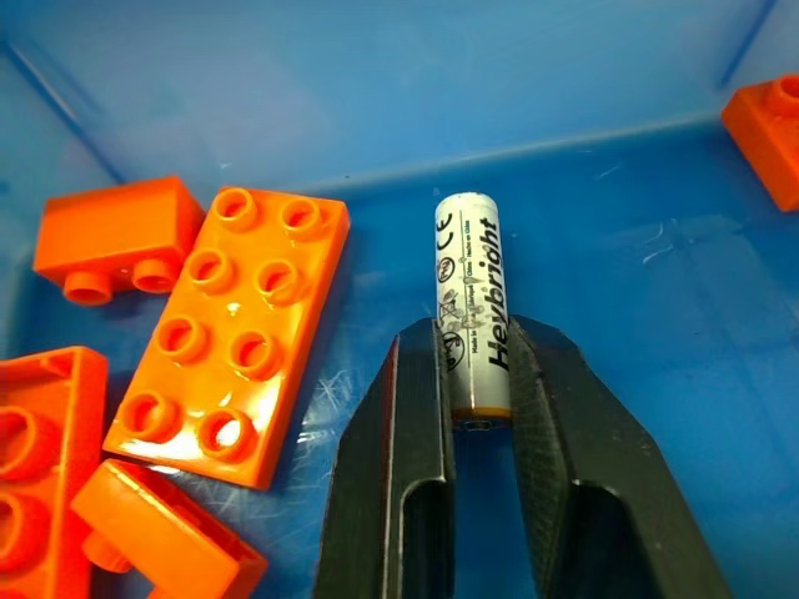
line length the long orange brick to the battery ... 2 in
